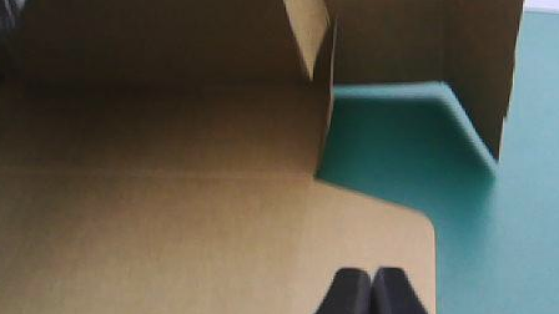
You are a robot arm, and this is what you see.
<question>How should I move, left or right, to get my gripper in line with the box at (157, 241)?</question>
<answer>Left</answer>
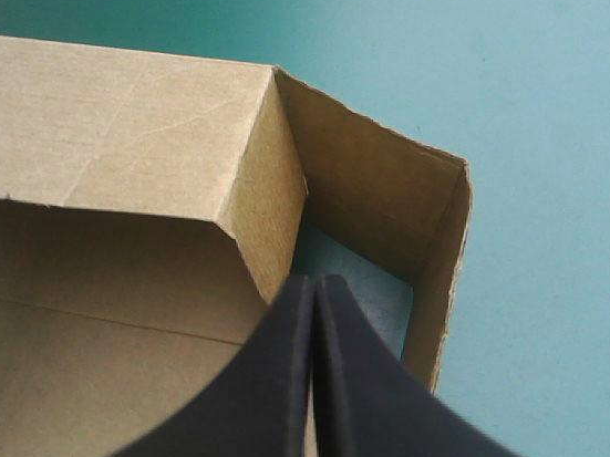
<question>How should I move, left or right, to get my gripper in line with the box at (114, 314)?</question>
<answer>Left</answer>
